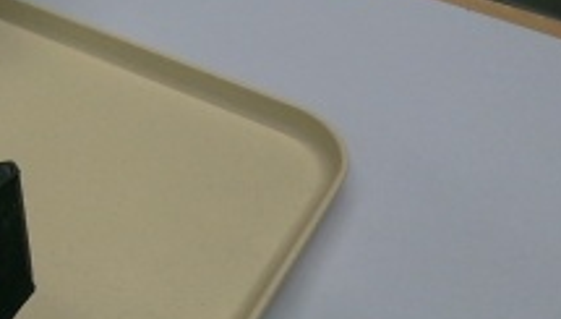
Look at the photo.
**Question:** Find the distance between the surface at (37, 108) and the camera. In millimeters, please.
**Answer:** Approximately 247 millimeters

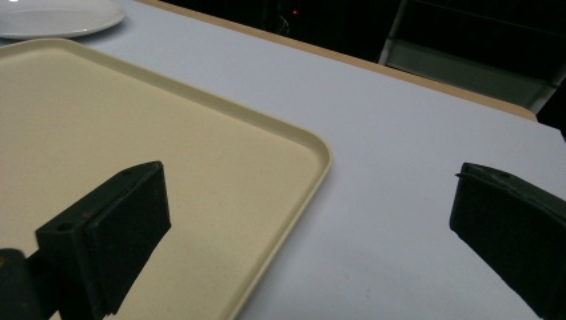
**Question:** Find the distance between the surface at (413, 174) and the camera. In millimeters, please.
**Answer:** Approximately 248 millimeters

